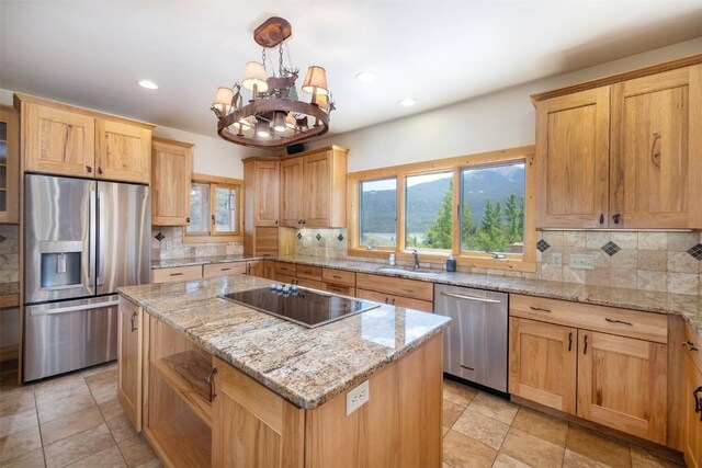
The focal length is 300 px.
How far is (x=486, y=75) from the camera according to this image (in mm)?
2557

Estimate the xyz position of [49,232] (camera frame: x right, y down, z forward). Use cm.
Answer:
(-256, -1, 258)

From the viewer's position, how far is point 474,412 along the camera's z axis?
228 cm

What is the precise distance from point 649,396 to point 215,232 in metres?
4.69

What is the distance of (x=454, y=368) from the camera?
8.59 feet

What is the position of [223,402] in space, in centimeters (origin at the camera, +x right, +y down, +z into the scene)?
(-49, 65, 117)

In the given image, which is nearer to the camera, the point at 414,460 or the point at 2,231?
the point at 414,460

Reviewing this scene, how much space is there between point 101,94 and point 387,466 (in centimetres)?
385

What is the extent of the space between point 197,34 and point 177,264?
2.43 meters

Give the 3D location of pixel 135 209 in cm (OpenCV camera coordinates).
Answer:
(-218, -24, 307)

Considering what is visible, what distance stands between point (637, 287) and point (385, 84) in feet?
8.44

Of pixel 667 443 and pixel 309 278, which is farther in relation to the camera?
pixel 309 278

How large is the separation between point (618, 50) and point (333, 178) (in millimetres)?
2857

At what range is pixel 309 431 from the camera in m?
0.87

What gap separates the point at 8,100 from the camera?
2898mm

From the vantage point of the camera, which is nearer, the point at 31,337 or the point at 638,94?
the point at 638,94

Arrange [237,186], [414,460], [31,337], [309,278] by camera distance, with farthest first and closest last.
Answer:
[237,186]
[309,278]
[31,337]
[414,460]

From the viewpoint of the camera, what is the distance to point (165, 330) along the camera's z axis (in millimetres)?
1913

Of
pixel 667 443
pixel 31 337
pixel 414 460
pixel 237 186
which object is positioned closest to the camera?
pixel 414 460

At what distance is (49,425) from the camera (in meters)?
2.08

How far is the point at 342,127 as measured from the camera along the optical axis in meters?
3.96

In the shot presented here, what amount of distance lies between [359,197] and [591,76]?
8.63ft

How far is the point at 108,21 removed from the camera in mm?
1901
